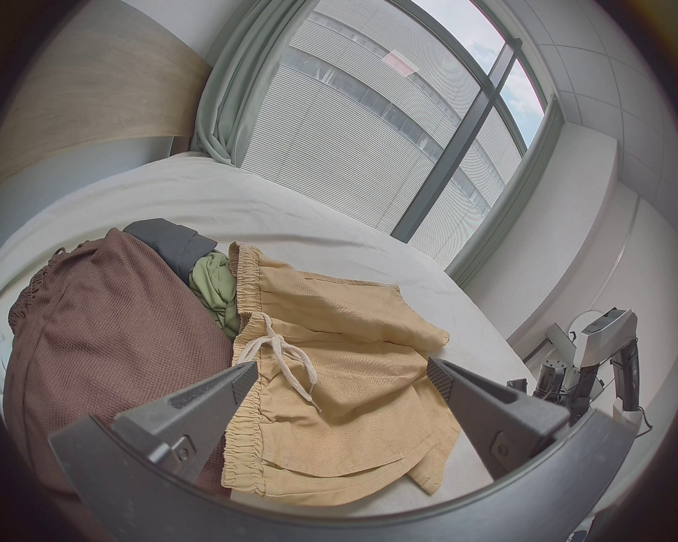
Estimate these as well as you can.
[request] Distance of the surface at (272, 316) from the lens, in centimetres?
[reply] 21.6
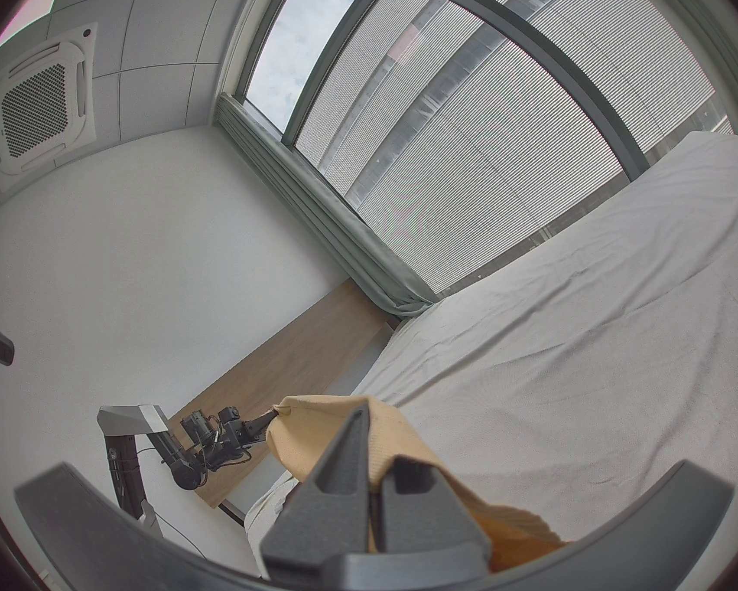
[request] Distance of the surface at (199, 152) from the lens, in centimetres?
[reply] 139.5
